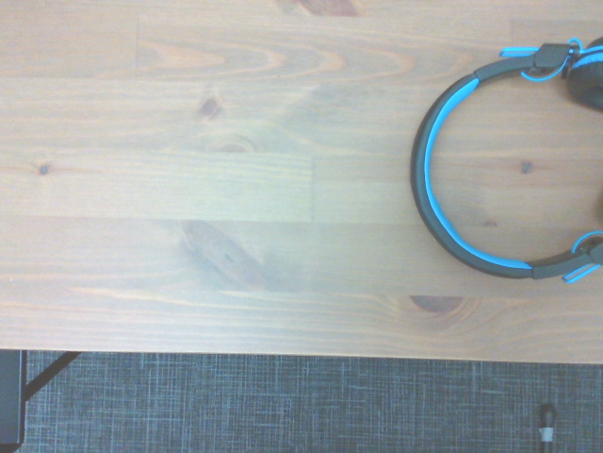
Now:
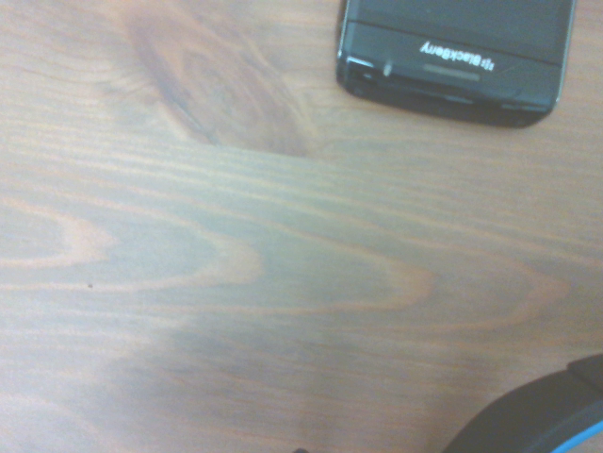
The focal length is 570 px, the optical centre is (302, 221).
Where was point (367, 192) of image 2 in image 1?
[384, 27]
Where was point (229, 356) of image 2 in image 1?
[335, 98]
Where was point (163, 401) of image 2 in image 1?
[311, 117]
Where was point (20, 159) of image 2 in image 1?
[247, 30]
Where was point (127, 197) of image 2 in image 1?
[289, 40]
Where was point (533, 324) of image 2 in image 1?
[460, 73]
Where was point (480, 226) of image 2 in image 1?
[434, 36]
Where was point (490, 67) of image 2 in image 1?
out of view
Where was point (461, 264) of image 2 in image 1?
[427, 52]
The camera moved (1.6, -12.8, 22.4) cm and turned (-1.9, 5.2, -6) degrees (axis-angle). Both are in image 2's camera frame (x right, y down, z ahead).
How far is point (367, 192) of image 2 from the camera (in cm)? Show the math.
Same point in image 1: (384, 27)
Lens distortion: small
Corrected for the turn = (384, 27) rotated by (1.9, -5.2, 6) degrees = (353, 15)
Disparity in y = 15 − 192 = -177 px
Pixels from centre = 15 − 221 = -206 px
Depth = (focal length × move down − pixels from centre × move ahead) / disparity = (570 × (-12.8) − (-206) × 22.4) / (-177) = (-7296 − (-4614.4)) / (-177) = -2681.6 / (-177) = 15.2 cm
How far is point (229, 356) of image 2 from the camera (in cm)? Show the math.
Same point in image 1: (335, 98)
Lens distortion: small
Corrected for the turn = (335, 98) rotated by (1.9, -5.2, 6) degrees = (297, 80)
Disparity in y = 80 − 356 = -276 px
Pixels from centre = 80 − 221 = -141 px
Depth = (focal length × move down − pixels from centre × move ahead) / disparity = (570 × (-12.8) − (-141) × 22.4) / (-276) = (-7296 − (-3158.4)) / (-276) = -4137.6 / (-276) = 15.0 cm
